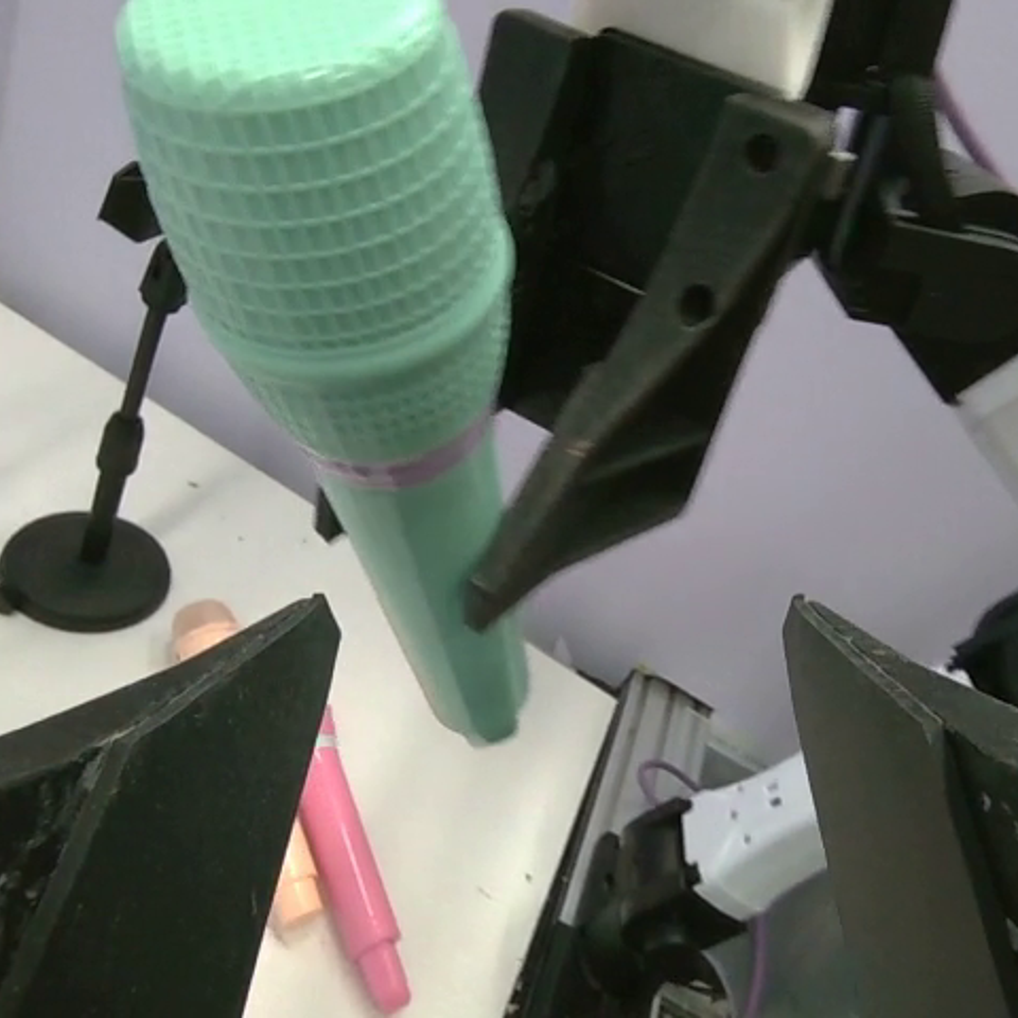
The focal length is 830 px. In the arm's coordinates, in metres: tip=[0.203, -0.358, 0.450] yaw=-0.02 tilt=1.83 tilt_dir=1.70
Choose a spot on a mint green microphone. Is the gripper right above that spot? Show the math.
Mint green microphone: pixel (312, 138)
Spot straight below the gripper: below the picture
Error right in the picture: about -0.060 m
Error up in the picture: about -0.022 m, after correcting for the viewing angle (in raw pixels, the point is above the landing spot)
Picture right, in the arm's axes = (cos(yaw), sin(yaw)) = (cos(-0.02), sin(-0.02)) = (1.000, -0.020)
Picture up, in the arm's axes = (-sin(yaw), cos(yaw)) = (0.020, 1.000)
Move = error right * picture right + error up * picture up = -0.060 * (1.000, -0.020) + (-0.022) * (0.020, 1.000) = (-0.060, -0.021) m
New position = tip + move = (0.203, -0.358) + (-0.060, -0.021) = (0.143, -0.379) m
Distance to move = sqrt((-0.060)^2 + (-0.021)^2) = 0.064 m
Lined up (within 0.02 m)? 0.064 >= 0.02, so no
